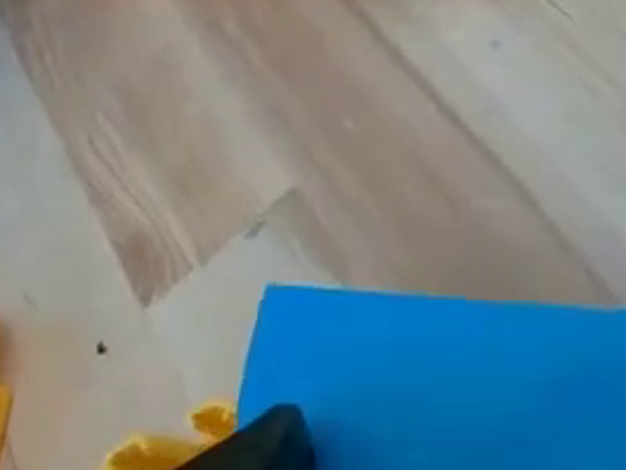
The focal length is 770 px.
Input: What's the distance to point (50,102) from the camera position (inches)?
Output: 8.4
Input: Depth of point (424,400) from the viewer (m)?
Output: 0.103
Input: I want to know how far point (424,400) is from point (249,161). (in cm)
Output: 8.7
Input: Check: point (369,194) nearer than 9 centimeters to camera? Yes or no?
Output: no
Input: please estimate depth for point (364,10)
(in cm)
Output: 17.7
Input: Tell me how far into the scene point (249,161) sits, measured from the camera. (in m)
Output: 0.176
